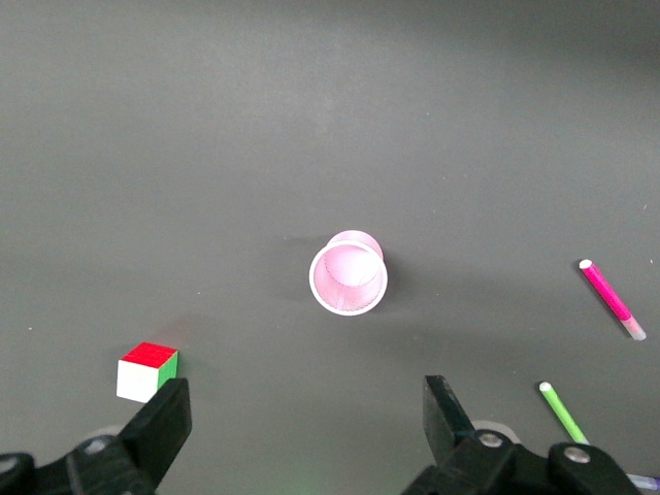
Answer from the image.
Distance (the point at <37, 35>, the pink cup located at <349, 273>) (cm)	52.3
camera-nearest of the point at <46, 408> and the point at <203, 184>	point at <203, 184>
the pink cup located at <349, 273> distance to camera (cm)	54.5
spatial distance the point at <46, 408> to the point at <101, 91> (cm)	51.8
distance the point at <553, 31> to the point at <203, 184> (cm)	47.4
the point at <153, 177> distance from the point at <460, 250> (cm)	43.2
